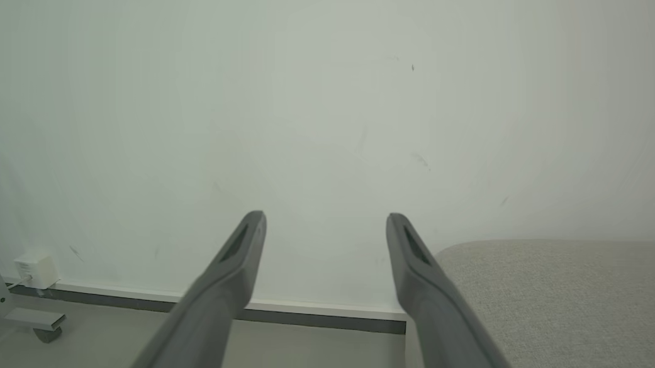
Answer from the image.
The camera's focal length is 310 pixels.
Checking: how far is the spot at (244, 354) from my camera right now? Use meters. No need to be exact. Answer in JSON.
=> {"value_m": 0.70}
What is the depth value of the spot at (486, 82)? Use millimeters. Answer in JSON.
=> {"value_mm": 524}
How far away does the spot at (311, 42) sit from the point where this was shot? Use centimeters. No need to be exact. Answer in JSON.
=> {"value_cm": 55}
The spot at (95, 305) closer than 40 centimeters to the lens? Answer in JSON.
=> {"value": false}
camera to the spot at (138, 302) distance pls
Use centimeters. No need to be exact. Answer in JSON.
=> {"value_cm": 84}
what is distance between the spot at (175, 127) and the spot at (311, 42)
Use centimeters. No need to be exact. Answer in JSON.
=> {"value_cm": 33}
